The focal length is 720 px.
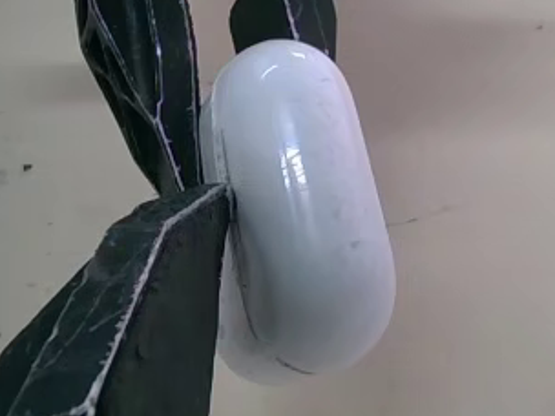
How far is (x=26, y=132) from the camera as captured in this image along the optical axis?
0.19 meters

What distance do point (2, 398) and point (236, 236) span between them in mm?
43

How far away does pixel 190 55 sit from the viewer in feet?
0.40

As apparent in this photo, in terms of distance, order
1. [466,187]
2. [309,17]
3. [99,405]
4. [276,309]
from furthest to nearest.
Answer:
[466,187] > [309,17] > [276,309] > [99,405]

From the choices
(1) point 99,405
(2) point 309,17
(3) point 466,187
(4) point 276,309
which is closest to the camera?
(1) point 99,405

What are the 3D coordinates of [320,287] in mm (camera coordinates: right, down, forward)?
(6, 10, 97)

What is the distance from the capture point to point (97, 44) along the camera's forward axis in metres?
0.12

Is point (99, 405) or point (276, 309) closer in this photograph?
point (99, 405)

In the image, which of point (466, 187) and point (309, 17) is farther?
point (466, 187)

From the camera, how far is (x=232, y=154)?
0.342 ft

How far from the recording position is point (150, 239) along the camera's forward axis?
80 millimetres

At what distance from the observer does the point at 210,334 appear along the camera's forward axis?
100 mm

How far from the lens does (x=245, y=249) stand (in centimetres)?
10.3

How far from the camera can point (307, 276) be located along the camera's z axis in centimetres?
9.7

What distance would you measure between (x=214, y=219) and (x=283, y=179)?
1.1 centimetres

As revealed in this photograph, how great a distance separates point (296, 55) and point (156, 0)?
31mm

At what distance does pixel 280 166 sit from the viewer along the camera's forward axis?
0.326ft

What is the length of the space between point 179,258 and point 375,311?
0.100 ft

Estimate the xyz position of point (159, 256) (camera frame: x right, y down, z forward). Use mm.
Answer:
(-12, 5, 78)

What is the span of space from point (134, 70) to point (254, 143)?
0.03 meters

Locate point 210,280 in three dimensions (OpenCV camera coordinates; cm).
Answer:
(-0.9, 0.9, 9.9)
